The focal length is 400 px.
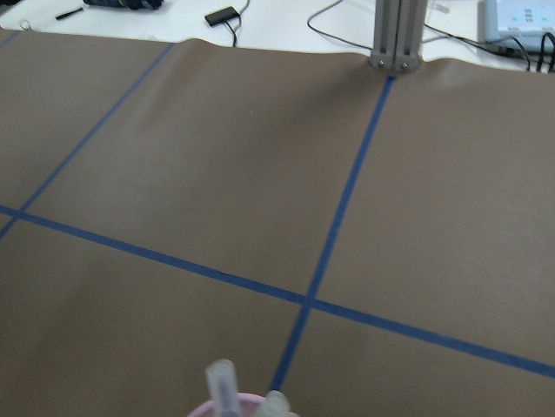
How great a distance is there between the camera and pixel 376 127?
512mm

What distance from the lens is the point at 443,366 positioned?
33.9 centimetres

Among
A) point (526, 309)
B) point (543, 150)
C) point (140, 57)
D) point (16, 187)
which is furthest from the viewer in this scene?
point (140, 57)

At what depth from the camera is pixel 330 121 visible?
53.2cm

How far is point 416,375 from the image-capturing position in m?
0.338

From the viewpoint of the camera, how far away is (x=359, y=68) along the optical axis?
1.923ft

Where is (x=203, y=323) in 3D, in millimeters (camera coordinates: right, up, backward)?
(-73, -113, -394)

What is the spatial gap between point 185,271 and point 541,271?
1.147ft

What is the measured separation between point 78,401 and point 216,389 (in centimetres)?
21.1

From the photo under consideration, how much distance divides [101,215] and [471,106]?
48.5 centimetres

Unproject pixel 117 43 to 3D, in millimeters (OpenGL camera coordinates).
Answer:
(-299, 307, -746)

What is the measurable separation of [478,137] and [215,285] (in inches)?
13.81

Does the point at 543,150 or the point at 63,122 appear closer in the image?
the point at 543,150

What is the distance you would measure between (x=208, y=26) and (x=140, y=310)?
29.64 inches

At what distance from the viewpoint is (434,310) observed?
0.367 metres

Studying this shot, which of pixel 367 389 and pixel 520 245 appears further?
pixel 520 245

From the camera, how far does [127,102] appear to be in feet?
2.063

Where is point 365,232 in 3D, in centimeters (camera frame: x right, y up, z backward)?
(9.3, -2.6, -42.5)

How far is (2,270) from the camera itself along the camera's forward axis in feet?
1.549

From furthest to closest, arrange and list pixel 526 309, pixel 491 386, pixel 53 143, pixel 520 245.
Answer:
pixel 53 143, pixel 520 245, pixel 526 309, pixel 491 386

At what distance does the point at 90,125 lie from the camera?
1.998 feet

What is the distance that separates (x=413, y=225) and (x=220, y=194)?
225mm

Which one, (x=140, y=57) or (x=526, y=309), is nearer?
(x=526, y=309)
